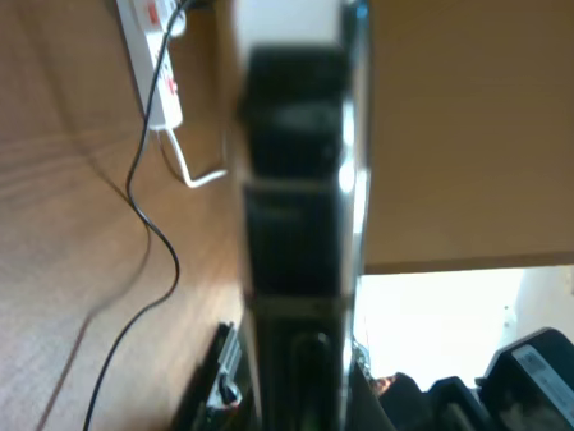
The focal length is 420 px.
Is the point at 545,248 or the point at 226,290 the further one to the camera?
the point at 545,248

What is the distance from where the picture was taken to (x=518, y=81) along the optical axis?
31.56 inches

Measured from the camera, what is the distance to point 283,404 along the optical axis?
63mm

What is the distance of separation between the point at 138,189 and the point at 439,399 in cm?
38.2

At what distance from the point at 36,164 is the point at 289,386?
0.331 m

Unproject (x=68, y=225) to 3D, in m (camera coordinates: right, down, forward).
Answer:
(-0.178, 0.008, 0.352)

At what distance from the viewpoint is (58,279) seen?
334 millimetres

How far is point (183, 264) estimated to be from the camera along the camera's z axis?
56.6 centimetres

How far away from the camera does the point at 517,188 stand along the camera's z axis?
2.859ft

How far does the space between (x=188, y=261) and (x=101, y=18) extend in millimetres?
305

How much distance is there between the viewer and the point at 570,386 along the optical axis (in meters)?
0.124

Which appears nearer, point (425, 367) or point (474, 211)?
point (474, 211)

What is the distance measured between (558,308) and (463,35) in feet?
7.961

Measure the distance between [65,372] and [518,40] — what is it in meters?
0.898

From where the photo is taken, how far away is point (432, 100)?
32.96 inches

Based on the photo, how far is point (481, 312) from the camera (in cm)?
267.5

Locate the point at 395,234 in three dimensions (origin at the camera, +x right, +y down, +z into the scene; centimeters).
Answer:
(25.2, 4.5, 94.5)

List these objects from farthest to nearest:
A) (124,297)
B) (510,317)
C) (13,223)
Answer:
(510,317) → (124,297) → (13,223)

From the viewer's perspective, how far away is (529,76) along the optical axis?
79.6cm

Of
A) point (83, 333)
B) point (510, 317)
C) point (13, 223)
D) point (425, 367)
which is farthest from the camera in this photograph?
point (425, 367)

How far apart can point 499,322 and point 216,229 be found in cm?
260.8

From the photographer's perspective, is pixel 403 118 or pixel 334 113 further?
pixel 403 118

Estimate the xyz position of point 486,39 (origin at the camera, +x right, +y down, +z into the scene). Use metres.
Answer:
(0.393, -0.348, 0.786)
